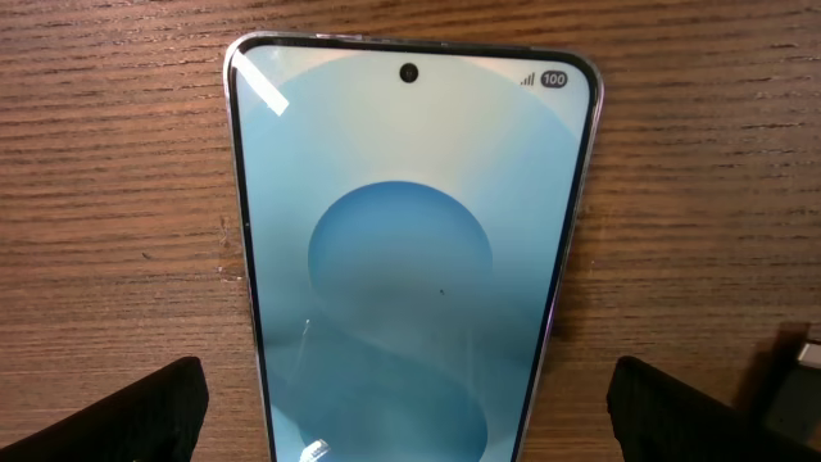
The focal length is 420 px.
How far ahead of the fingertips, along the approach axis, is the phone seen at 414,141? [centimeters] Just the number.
1.4

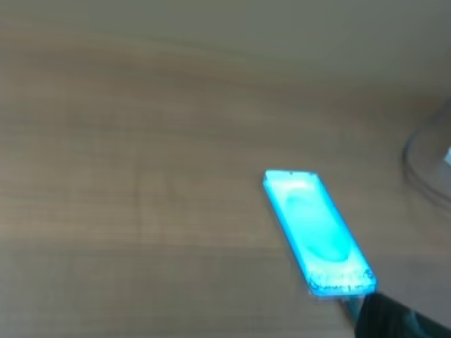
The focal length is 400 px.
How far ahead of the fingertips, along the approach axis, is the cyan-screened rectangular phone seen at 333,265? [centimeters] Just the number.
22.0

